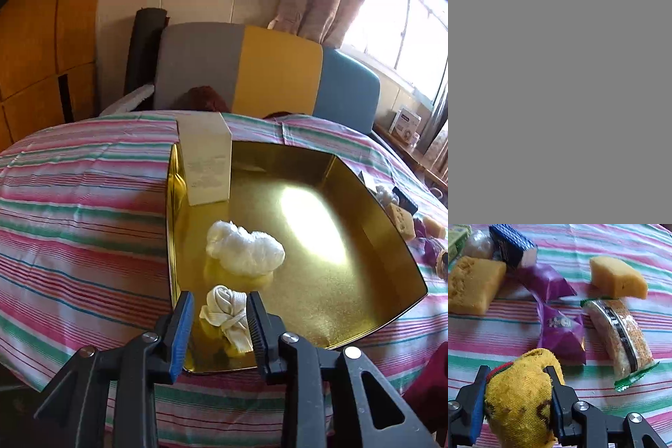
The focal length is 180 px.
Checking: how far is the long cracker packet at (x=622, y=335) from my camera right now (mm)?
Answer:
180mm
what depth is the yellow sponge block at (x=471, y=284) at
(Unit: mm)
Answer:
169mm
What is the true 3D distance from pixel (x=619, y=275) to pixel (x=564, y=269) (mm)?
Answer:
84mm
